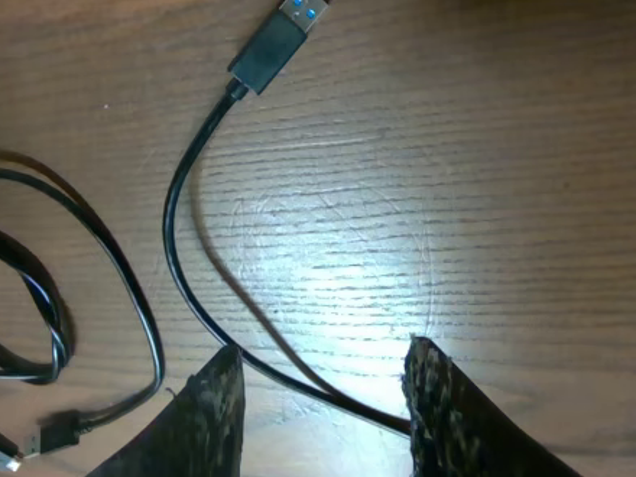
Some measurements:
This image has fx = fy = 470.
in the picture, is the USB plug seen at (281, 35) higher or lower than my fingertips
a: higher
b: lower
a
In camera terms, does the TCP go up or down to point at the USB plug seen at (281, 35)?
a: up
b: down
a
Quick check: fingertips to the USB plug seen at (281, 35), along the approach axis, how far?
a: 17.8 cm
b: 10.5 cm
b
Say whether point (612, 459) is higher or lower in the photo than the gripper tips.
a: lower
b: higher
a
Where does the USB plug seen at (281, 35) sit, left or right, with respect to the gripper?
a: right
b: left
b
